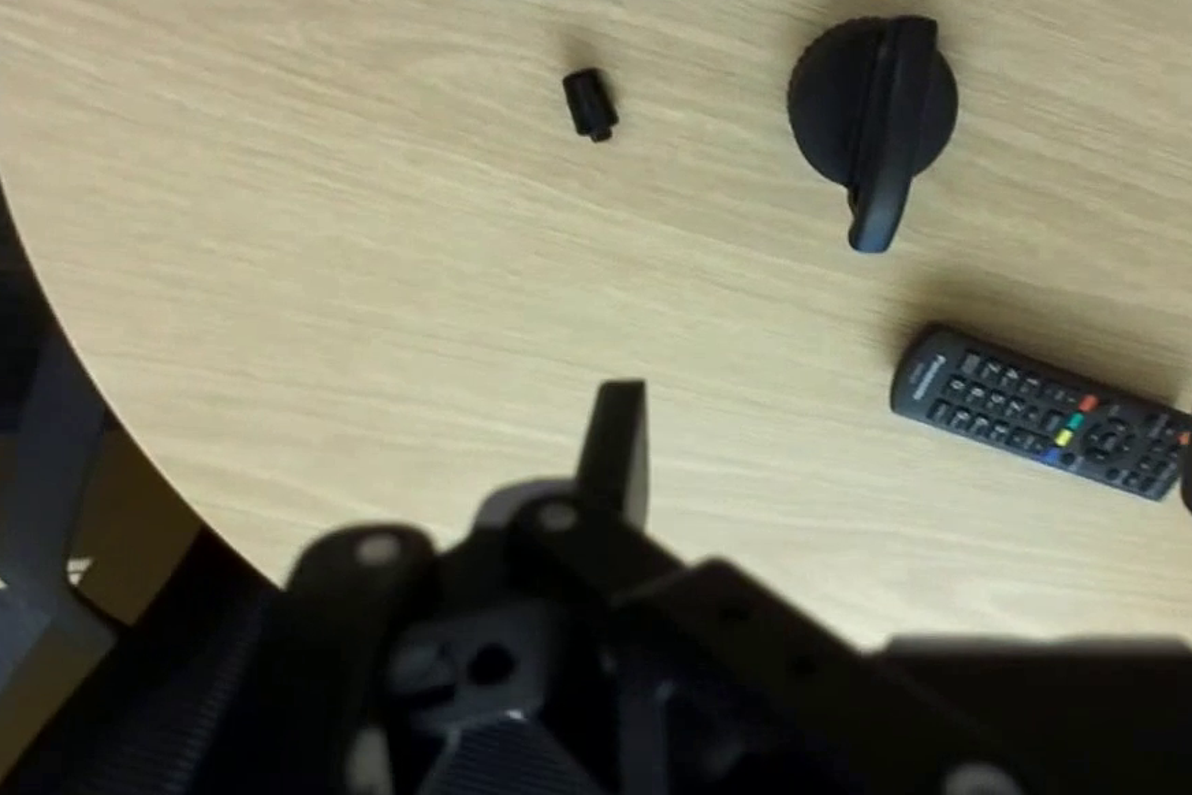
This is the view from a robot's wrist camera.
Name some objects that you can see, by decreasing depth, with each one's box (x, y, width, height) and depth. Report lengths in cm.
- black remote control: [890, 326, 302, 175], 45.9 cm
- black marker cap: [563, 68, 55, 74], 40.4 cm
- black knob: [787, 16, 171, 237], 38.6 cm

